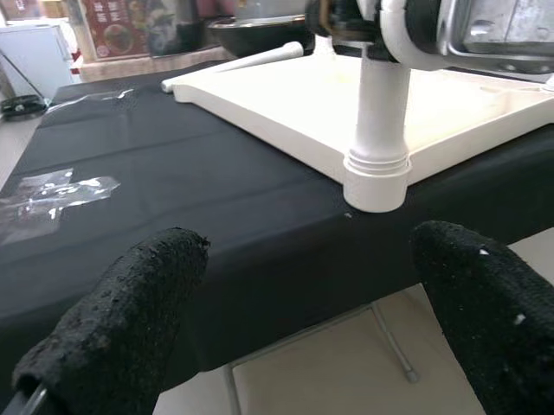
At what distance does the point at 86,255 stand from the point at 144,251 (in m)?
0.243

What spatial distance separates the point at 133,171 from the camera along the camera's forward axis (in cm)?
41.4

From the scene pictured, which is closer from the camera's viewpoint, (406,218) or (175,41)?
(406,218)

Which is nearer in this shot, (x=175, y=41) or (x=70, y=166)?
(x=70, y=166)

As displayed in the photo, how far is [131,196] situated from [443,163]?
0.315 m

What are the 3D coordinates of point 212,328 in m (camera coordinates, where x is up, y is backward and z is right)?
(-0.098, -0.280, -0.054)

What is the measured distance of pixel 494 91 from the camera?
1.490 ft

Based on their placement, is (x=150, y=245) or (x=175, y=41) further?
(x=175, y=41)

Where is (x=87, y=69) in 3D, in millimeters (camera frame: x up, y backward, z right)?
(454, -1148, -633)

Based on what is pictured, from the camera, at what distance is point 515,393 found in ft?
0.206

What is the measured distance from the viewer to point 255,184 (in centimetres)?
36.3

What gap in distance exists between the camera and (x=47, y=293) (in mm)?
247

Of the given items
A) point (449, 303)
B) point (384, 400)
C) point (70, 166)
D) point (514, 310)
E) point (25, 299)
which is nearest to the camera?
point (514, 310)

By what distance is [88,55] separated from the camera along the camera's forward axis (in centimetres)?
117.5

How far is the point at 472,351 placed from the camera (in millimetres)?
75

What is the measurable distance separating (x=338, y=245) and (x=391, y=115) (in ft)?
0.371

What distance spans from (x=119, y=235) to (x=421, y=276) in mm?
271

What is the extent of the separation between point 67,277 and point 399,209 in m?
0.272

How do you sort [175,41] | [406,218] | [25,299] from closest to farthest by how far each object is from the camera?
[25,299] → [406,218] → [175,41]

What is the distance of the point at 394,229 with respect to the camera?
310 mm

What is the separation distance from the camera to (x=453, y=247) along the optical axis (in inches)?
3.23

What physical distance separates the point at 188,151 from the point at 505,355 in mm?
431

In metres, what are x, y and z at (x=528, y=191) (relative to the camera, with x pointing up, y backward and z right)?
(0.016, -0.363, 0.260)
